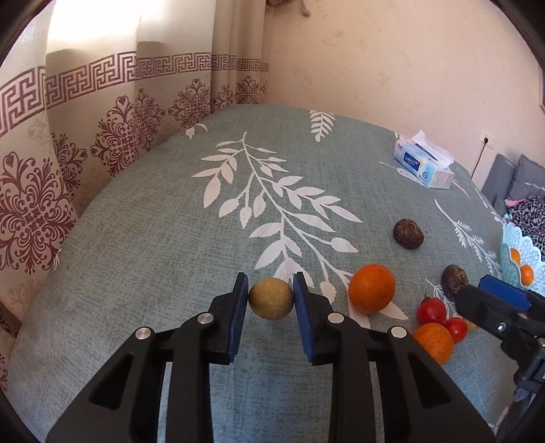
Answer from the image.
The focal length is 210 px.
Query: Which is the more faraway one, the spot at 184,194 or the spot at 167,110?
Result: The spot at 167,110 is more distant.
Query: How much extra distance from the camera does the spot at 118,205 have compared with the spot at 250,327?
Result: That's about 5 centimeters.
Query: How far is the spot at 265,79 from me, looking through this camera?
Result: I'd say 89 centimeters.
